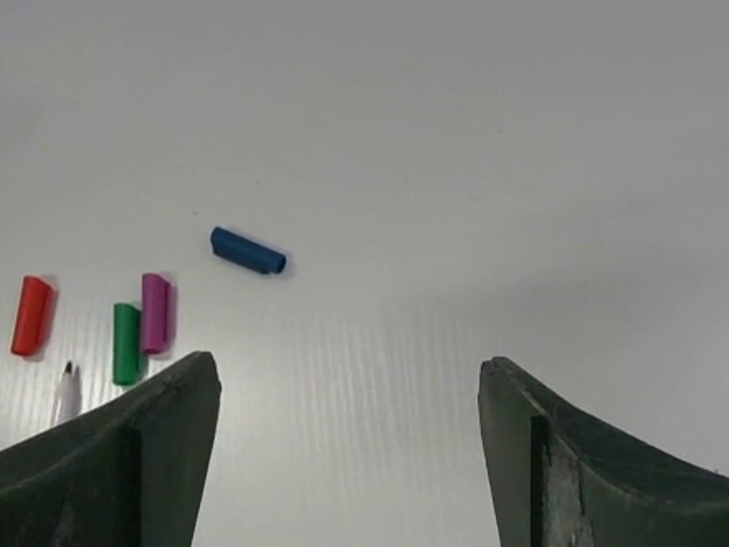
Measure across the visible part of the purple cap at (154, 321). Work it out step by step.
True size ≈ 4.1 cm
Endpoints: (154, 353), (156, 275)
Apparent size = √((156 − 154)² + (353 − 275)²) = 78 px
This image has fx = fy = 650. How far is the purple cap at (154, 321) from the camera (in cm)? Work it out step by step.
Distance = focal length × true size ÷ apparent size = 650 × 4.1 ÷ 78 = 34.2 cm
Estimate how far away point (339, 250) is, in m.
0.343
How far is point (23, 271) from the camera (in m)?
0.349
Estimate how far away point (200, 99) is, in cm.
39.2
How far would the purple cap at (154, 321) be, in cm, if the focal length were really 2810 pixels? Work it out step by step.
Distance = focal length × true size ÷ apparent size = 2810 × 4.1 ÷ 78 = 147.7 cm
